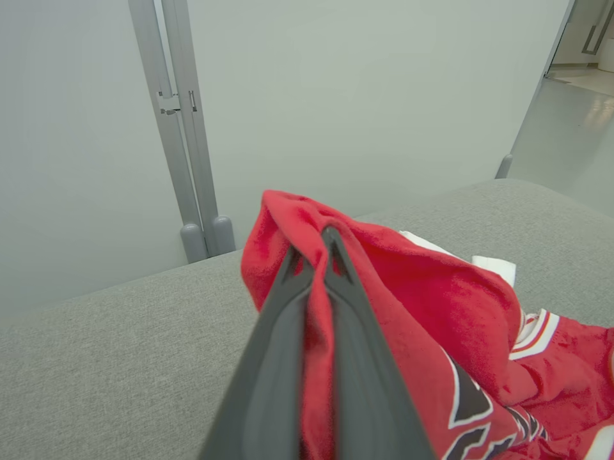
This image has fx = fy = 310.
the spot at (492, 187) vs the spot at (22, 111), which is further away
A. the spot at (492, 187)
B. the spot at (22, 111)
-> A. the spot at (492, 187)
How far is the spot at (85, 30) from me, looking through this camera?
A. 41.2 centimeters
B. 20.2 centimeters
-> A. 41.2 centimeters
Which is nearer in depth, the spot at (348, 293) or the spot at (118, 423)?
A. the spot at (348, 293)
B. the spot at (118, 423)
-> A. the spot at (348, 293)
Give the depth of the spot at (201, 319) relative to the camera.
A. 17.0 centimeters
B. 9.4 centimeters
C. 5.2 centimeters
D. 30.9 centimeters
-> D. 30.9 centimeters
